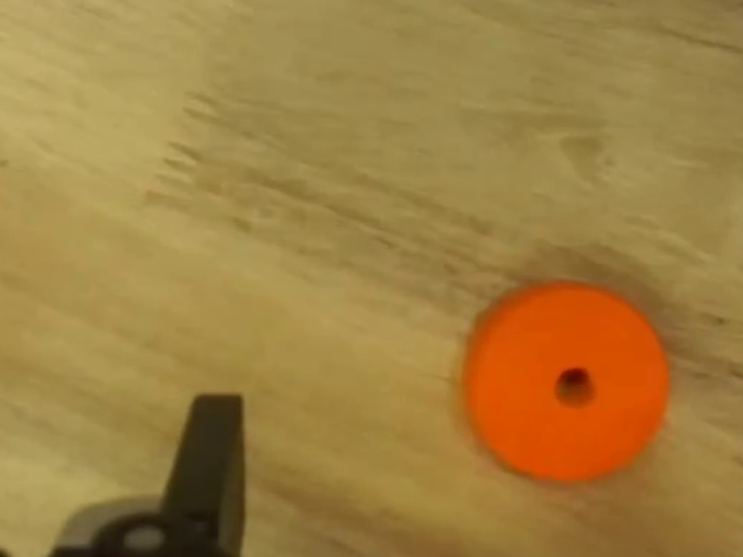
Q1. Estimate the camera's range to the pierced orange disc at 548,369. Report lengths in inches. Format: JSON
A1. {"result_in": 7.6}

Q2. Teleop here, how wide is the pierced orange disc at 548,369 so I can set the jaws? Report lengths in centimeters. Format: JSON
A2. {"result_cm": 3.8}

